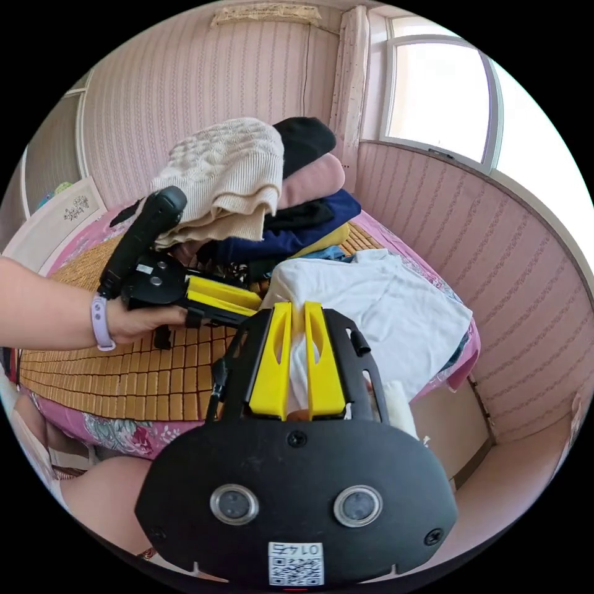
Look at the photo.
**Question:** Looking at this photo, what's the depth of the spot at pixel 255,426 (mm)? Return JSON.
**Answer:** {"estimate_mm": 47}

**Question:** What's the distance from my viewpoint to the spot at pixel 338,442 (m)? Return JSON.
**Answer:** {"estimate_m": 0.042}

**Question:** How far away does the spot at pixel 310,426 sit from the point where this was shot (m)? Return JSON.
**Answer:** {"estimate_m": 0.047}

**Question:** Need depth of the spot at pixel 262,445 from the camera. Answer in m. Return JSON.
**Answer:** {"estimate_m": 0.041}

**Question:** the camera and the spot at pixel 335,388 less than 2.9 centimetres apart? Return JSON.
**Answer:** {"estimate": false}

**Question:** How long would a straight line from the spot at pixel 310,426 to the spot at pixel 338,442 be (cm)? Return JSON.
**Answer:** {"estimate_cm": 1.0}

